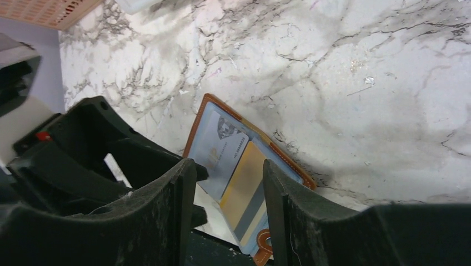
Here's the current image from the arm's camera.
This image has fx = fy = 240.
Distance of the pale VIP card from the gripper fingertips?
A) 10.5cm
B) 7.2cm
C) 3.4cm
D) 5.0cm
A) 10.5cm
